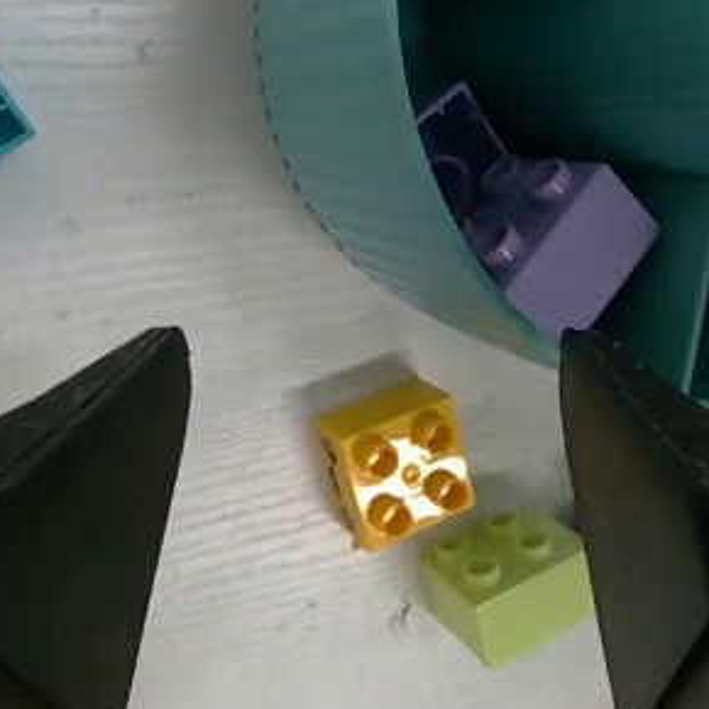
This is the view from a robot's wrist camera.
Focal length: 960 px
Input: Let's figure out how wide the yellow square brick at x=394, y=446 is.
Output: Approx. 1.3 in
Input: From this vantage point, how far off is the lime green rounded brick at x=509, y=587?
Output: Approx. 9.5 in
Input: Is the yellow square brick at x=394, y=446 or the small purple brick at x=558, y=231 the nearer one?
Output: The small purple brick
